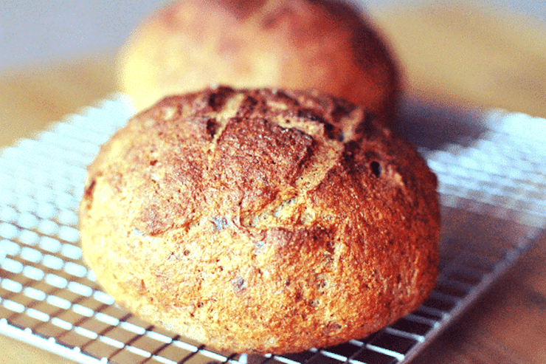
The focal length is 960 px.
Q: Find the true width of the round bread loaf seen at (263, 219). A rough figure will do. Answer in a sentence.
A: The true width of the round bread loaf seen at (263, 219) is 18 cm.
